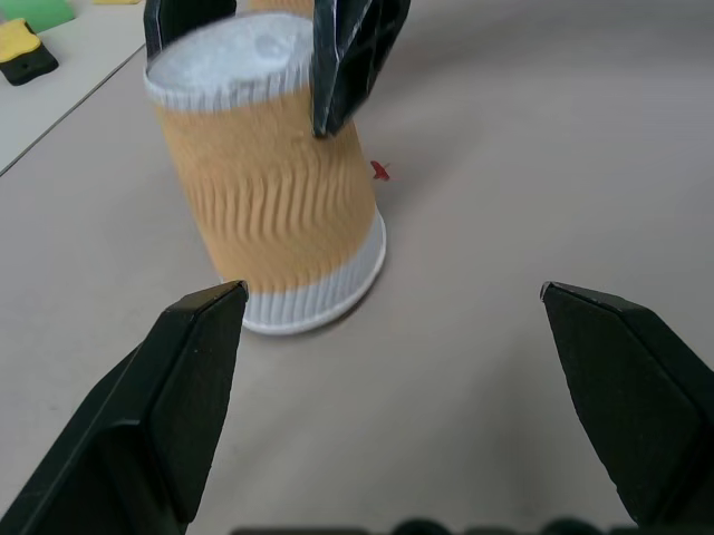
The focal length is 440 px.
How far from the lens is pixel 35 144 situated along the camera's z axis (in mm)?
277

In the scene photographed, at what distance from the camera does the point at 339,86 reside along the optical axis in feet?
0.376

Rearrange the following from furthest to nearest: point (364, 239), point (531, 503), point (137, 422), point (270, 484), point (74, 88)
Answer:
point (74, 88), point (364, 239), point (270, 484), point (531, 503), point (137, 422)

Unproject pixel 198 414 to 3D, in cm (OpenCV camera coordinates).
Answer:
(-2.6, 2.4, 7.2)

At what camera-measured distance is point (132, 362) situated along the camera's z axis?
0.214 ft

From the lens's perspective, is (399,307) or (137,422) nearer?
(137,422)

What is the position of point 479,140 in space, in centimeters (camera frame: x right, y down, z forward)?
(6.0, -6.4, 22.1)

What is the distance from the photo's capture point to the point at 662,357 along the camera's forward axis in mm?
67

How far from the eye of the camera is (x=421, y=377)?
150 mm

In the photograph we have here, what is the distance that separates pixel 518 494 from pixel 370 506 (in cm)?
4.2

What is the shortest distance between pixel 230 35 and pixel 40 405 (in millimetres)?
150

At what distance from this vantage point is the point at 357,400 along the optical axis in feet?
0.491

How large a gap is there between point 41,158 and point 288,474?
0.816ft

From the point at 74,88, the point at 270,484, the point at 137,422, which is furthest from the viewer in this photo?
the point at 74,88

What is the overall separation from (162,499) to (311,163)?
0.306 feet

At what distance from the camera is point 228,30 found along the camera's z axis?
0.432 ft

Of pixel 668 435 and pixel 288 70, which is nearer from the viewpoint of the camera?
pixel 668 435

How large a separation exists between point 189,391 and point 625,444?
7.2cm

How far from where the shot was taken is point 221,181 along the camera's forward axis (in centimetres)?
12.9

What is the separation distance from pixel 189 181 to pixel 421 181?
0.363 ft

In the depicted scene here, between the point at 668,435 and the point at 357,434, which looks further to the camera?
the point at 357,434

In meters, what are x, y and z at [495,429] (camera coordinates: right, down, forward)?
(0.040, 0.046, 0.127)

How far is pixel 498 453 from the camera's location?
4.80 inches
